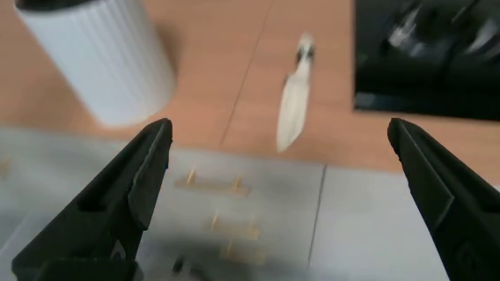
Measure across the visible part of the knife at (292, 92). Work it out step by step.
Real size: about 4.7 cm
Opposite edges: (283, 91), (309, 95)
Size in the image = sqrt((309 - 283)^2 + (95 - 91)^2) = 26 px
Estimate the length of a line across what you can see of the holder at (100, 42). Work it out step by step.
Real size: about 14.7 cm
Opposite edges: (62, 72), (145, 10)
Size in the image = sqrt((145 - 62)^2 + (72 - 10)^2) = 104 px
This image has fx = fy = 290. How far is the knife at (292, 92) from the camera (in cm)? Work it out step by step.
Depth = focal length * real size / size in the image = 290 * 4.7 / 26 = 52.4 cm
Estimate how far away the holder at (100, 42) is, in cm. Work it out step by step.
Depth = focal length * real size / size in the image = 290 * 14.7 / 104 = 41.0 cm
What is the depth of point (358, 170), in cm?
47.4
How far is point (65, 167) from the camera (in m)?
0.728
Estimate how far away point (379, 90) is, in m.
0.515
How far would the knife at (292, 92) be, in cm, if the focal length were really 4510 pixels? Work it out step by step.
Depth = focal length * real size / size in the image = 4510 * 4.7 / 26 = 815.3 cm
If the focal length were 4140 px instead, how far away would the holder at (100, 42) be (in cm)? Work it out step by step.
Depth = focal length * real size / size in the image = 4140 * 14.7 / 104 = 585.2 cm
